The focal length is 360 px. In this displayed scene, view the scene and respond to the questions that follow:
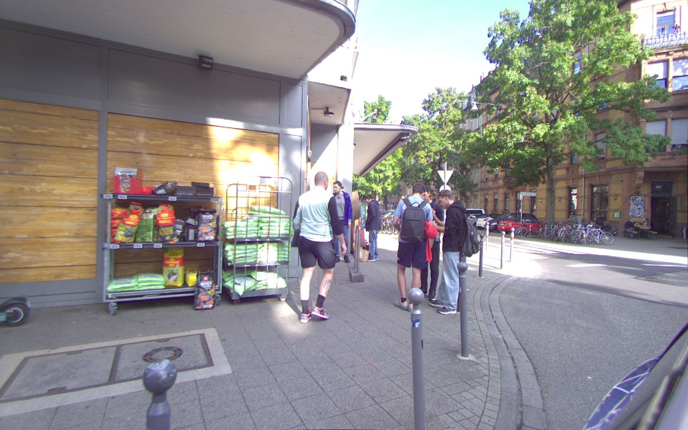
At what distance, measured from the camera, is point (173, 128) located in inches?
202

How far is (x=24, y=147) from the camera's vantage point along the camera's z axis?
4.35 meters

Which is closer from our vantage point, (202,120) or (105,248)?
(105,248)

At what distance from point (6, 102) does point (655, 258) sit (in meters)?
17.3

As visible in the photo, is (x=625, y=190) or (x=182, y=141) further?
(x=625, y=190)

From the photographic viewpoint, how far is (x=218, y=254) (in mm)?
4992

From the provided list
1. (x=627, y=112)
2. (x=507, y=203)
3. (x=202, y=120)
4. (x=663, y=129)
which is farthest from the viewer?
(x=507, y=203)

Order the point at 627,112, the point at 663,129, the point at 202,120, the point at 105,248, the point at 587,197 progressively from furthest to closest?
1. the point at 587,197
2. the point at 627,112
3. the point at 663,129
4. the point at 202,120
5. the point at 105,248

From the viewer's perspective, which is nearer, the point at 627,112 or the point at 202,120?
the point at 202,120

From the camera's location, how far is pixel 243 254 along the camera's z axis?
15.8ft

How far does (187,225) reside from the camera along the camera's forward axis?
494 cm

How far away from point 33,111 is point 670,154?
30287 mm

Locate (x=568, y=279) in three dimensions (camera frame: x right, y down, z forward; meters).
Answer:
(4.98, 1.44, 7.73)

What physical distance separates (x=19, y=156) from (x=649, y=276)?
12175mm

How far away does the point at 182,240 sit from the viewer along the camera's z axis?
4705 mm

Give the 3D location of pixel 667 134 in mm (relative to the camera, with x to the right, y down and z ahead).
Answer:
(18099, -4049, 19626)

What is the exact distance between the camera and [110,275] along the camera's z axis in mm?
4664

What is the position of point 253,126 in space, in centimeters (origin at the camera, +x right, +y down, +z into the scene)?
(-136, -128, 562)

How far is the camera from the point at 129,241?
437cm

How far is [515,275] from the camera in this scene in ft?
27.0

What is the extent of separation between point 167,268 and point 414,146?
43.3m

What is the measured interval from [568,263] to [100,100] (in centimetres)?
1163

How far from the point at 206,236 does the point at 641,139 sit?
22494 mm
